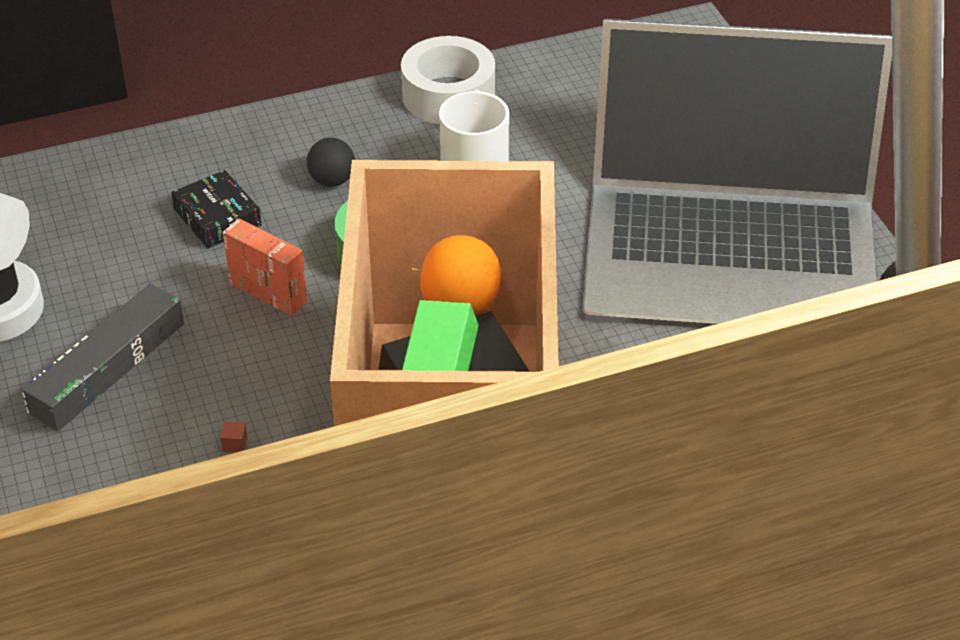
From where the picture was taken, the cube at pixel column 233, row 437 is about 1.80 m away.
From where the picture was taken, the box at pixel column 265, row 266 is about 1.92 m away.
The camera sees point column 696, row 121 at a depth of 2.04 m.
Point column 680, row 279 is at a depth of 1.97 m.
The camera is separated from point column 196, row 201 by 2.04 m.
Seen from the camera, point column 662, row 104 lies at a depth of 2.03 m.
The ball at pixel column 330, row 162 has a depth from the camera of 2.06 m.
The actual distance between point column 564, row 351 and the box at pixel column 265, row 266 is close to 0.33 m.
